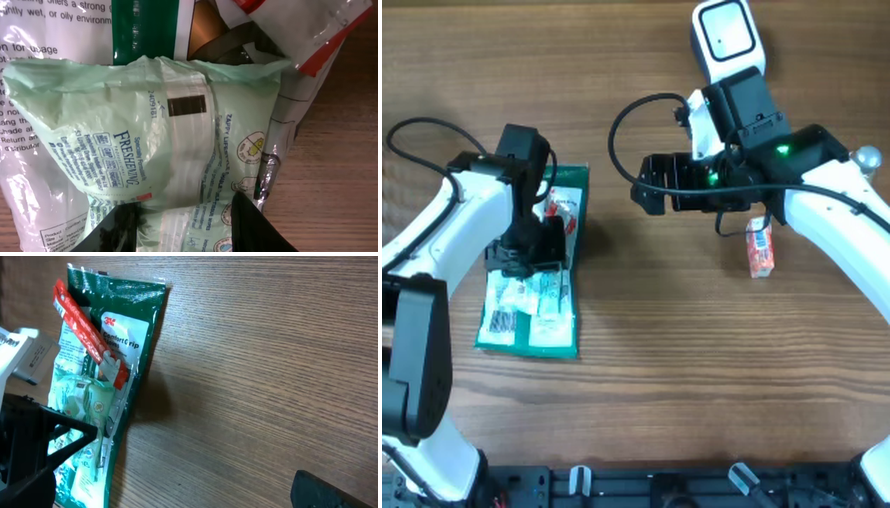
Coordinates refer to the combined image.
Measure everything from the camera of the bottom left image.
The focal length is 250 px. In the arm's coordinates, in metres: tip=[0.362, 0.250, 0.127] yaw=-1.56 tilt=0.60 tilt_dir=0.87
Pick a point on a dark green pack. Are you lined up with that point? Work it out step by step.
Dark green pack: at (135, 321)
Going straight down, the gripper lands at: (246, 424)
Error right in the image ≈ -0.112 m
Error up in the image ≈ 0.100 m
Image right, in the arm's axes = (cos(yaw), sin(yaw)) = (cos(-1.56), sin(-1.56)) = (0.011, -1.000)
Image up, in the arm's axes = (-sin(yaw), cos(yaw)) = (1.000, 0.011)
Move = error right × image right + error up × image up = -0.112 × (0.011, -1.000) + 0.100 × (1.000, 0.011) = (0.099, 0.113) m
Goal = tip + move = (0.362, 0.250) + (0.099, 0.113) = (0.461, 0.363) m
Distance to move = √(0.099² + 0.113²) = 0.150 m
Lined up (within 0.02 m)? 0.150 ≥ 0.02, so no
